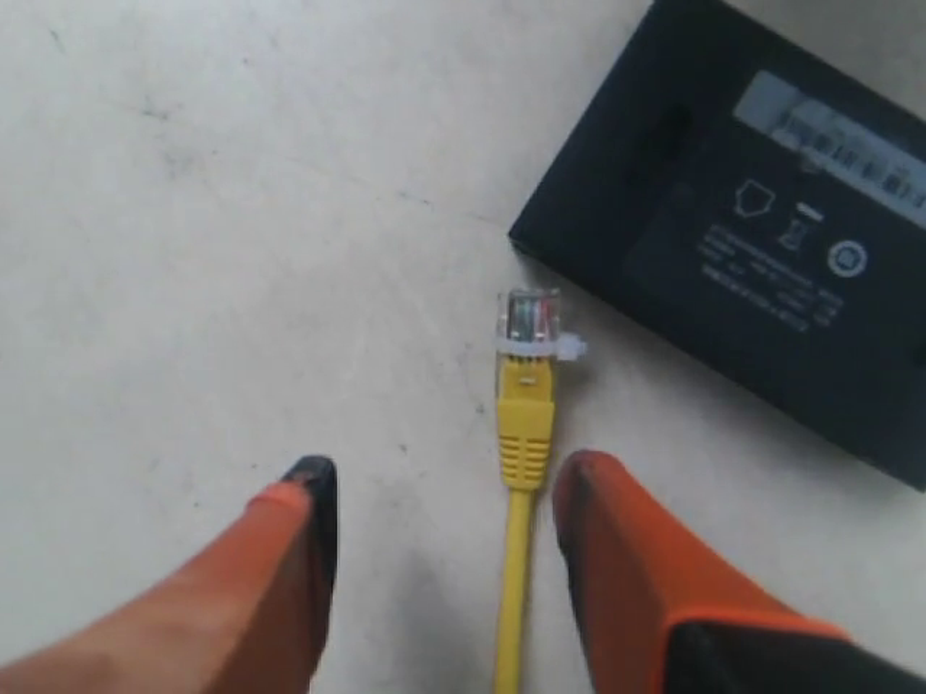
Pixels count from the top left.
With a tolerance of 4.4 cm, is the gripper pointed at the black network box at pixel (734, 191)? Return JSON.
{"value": false}

